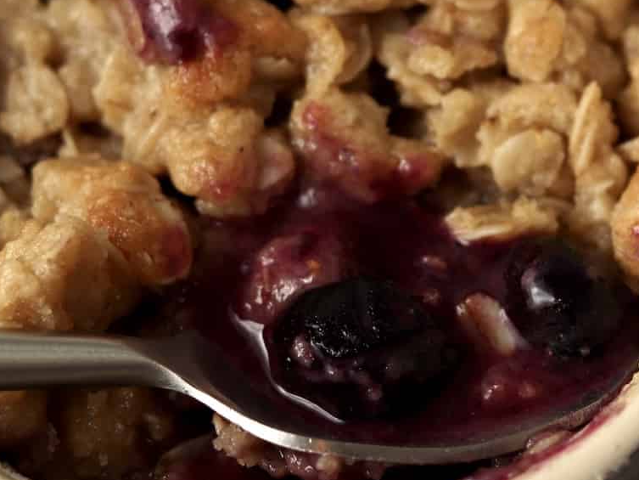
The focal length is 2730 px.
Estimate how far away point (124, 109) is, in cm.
27.3
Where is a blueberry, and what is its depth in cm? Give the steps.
Location: (360, 348)
Endpoints: (265, 333), (457, 363)
Apparent span = sqrt((457 - 265)**2 + (363 - 333)**2) = 194 px
True span ~ 1.8 cm
Distance from the camera = focal length * true span / apparent span = 2730 * 1.8 / 194 = 25.3 cm
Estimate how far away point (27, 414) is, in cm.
25.4
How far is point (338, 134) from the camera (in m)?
0.268
